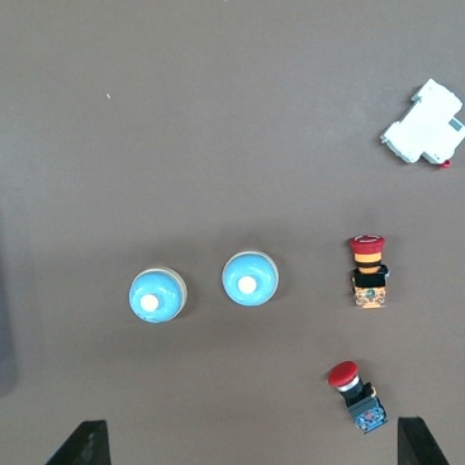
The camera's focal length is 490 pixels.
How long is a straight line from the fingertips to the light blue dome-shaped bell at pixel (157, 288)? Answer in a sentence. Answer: The light blue dome-shaped bell at pixel (157, 288) is located 0.391 m from the end effector's fingertips.
